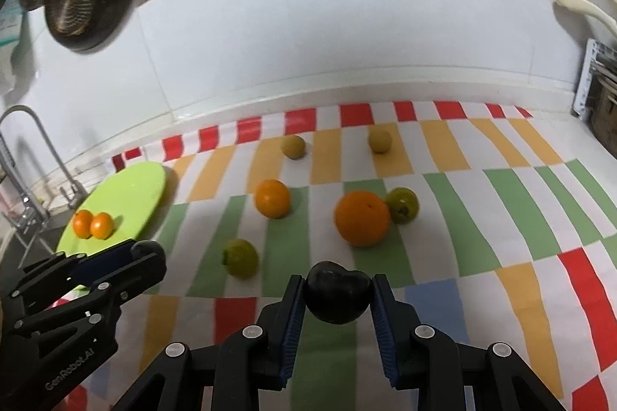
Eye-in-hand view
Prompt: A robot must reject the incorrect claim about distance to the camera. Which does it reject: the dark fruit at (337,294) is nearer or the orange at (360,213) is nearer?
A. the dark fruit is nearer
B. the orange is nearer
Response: B.

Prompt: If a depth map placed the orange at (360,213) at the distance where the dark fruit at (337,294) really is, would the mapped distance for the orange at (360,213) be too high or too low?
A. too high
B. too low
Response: B.

